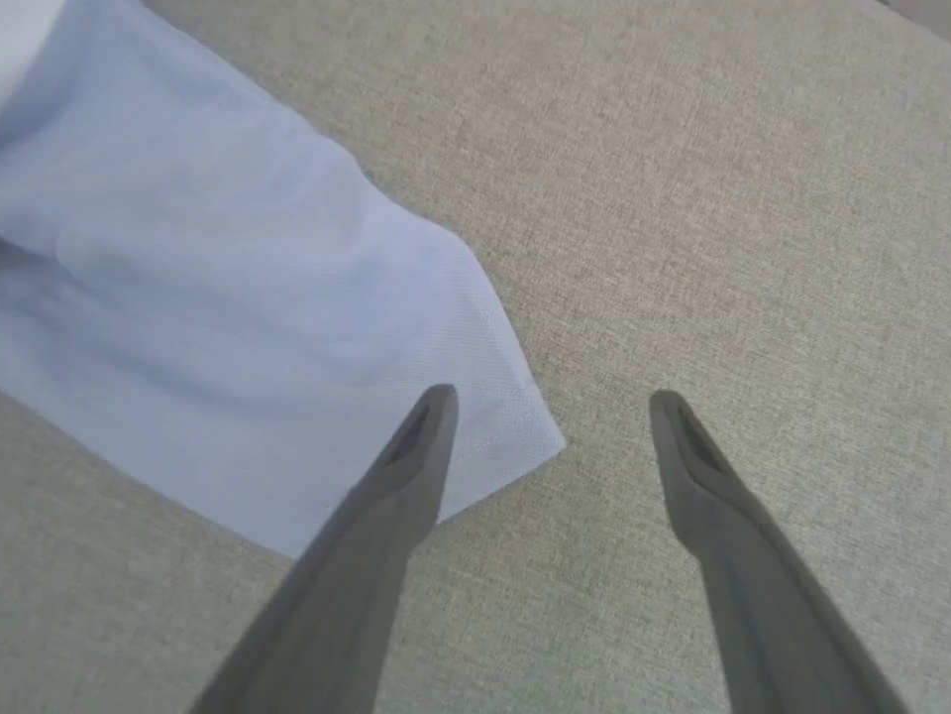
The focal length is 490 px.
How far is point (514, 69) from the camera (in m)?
0.16
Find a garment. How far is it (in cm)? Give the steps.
Position in the image: (184, 286)
Edges: (110, 461), (340, 148)
Size in the image = sqrt((340 - 110)^2 + (461 - 148)^2) = 388 px
True size ≈ 10.3 cm
Depth = focal length * true size / size in the image = 490 * 10.3 / 388 = 13.0 cm
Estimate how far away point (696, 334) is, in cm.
15.0
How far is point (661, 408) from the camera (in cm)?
10.1
